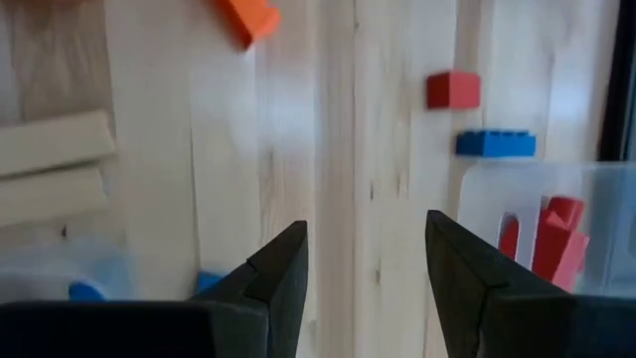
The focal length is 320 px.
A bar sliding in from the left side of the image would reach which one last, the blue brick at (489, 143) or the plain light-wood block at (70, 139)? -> the blue brick
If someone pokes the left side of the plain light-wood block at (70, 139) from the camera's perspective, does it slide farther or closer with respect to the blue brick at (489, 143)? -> closer
